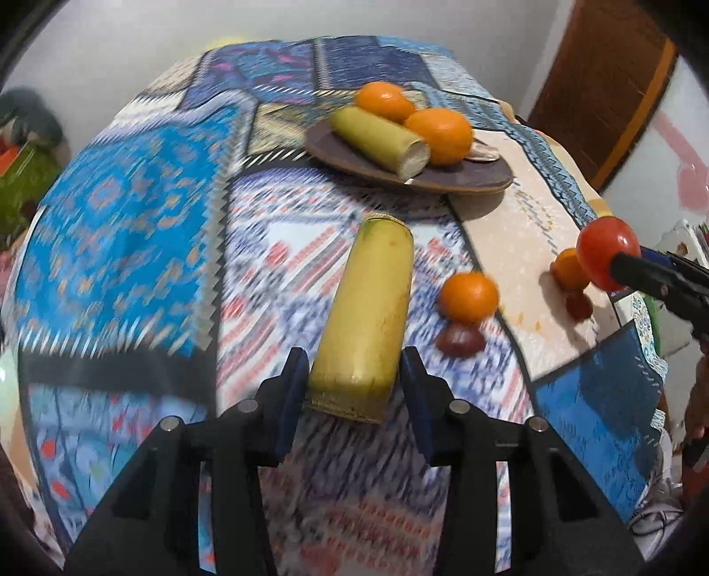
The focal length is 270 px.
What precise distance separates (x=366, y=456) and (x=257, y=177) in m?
0.203

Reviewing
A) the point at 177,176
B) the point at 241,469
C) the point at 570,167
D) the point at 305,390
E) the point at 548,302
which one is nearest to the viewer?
the point at 241,469

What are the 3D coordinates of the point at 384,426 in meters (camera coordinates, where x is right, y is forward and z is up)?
(0.014, 0.120, -0.069)

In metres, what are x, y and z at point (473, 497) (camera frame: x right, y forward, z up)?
(0.026, 0.042, -0.046)

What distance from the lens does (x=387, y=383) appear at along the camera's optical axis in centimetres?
10.8

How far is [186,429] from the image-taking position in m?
0.062

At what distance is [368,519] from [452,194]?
9.16 inches

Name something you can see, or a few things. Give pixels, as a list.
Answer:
- brown door (603,89)

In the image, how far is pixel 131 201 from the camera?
0.150 m

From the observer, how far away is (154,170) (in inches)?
6.77

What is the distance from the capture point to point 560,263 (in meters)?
0.175

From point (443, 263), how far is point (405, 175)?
7.4cm

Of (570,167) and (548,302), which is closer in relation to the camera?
(548,302)

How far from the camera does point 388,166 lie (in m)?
0.193

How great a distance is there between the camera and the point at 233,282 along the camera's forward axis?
154 millimetres

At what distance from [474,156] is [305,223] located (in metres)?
0.185

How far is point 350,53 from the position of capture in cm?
37.6

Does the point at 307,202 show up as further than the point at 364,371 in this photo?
Yes
